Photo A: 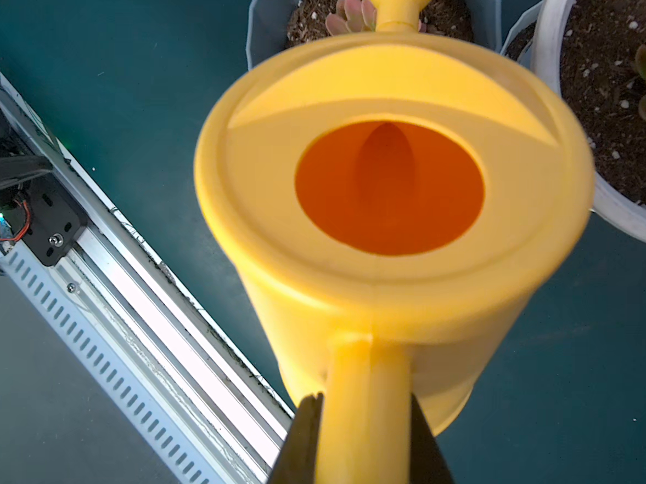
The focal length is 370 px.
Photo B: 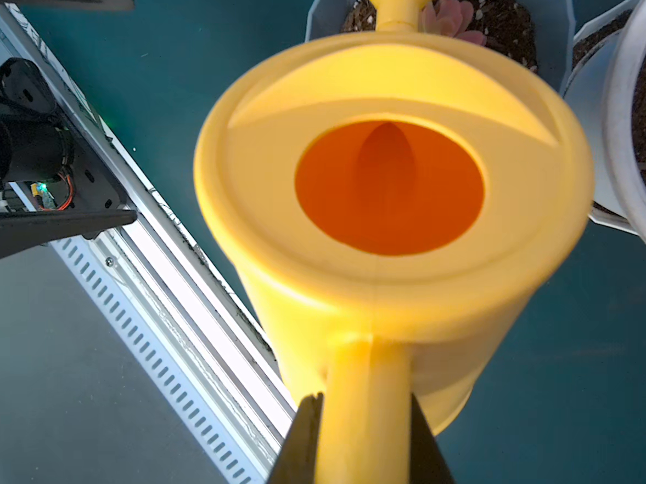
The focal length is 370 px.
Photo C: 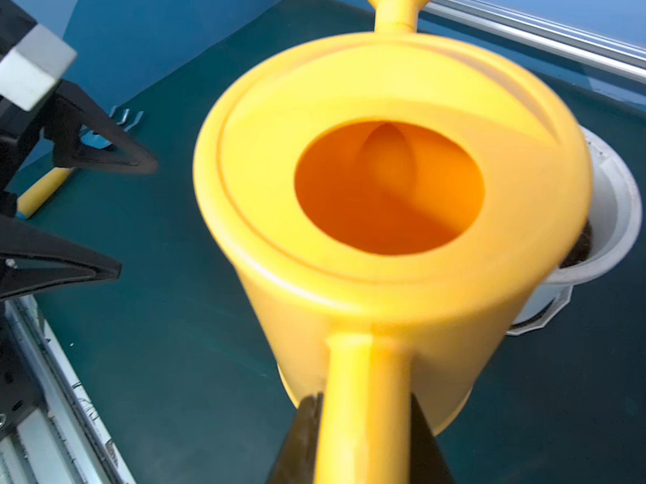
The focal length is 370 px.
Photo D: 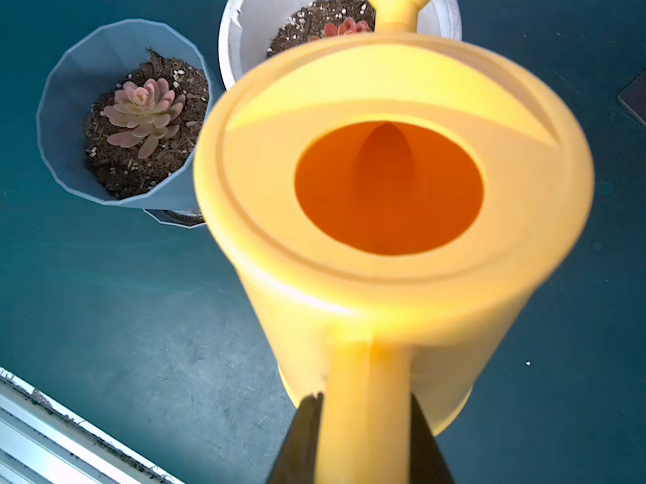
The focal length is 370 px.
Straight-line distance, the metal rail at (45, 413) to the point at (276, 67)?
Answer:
Around 45.4 cm
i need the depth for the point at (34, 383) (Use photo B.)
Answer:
Around 50.0 cm
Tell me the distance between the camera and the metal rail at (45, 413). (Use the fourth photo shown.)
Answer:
Around 40.2 cm
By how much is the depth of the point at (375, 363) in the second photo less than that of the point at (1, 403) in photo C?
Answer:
34.2 cm
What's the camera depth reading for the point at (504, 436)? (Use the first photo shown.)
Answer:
Around 33.6 cm
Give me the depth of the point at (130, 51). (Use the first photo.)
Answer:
Around 36.5 cm
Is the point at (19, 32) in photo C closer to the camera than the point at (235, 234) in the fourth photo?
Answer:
No
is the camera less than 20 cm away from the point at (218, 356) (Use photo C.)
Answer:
No
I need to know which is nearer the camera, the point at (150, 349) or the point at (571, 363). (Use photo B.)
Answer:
The point at (571, 363)
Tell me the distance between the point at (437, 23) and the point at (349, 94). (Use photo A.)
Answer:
Around 16.8 cm
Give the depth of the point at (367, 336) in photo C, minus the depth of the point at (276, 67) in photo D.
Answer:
-3.1 cm
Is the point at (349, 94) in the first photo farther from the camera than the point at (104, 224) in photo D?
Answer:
No
